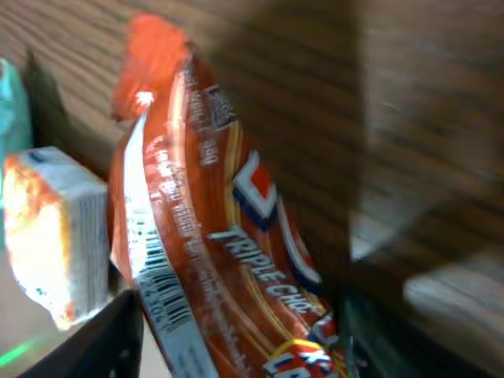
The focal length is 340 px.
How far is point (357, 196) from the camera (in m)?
0.08
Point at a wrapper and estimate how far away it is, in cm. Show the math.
Location: (210, 256)
Edges: (116, 262), (270, 179)
Size in pixels = sqrt((270 - 116)^2 + (262 - 179)^2) = 175 px
Physical size: about 4.6 cm
Distance from the camera = focal length * physical size / size in pixels = 340 * 4.6 / 175 = 8.9 cm
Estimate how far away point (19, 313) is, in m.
0.29
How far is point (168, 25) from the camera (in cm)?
10.7
